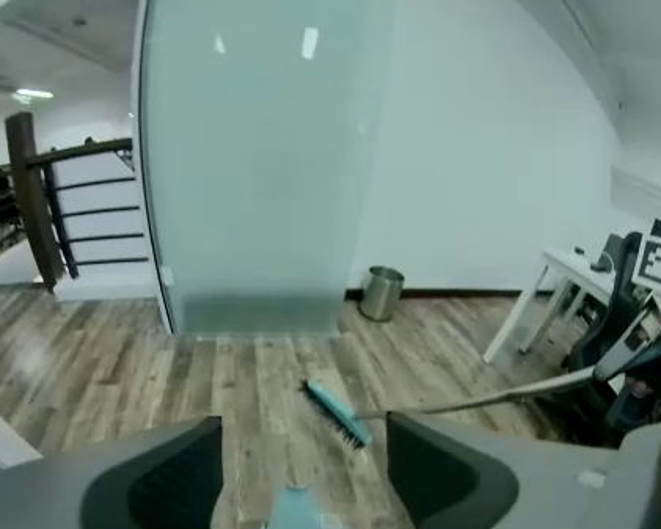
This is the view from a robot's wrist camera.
For the point at column 193, row 284 and the point at column 259, row 514, which is farther from the camera?
A. the point at column 193, row 284
B. the point at column 259, row 514
A
Depth of the point at column 369, row 346 from the viewer?
A. 4.1 ft
B. 2.1 ft
C. 8.3 ft
D. 1.0 ft
A
Estimate depth: the point at column 361, row 374.
A. 3.5 ft
B. 1.0 ft
C. 1.9 ft
A
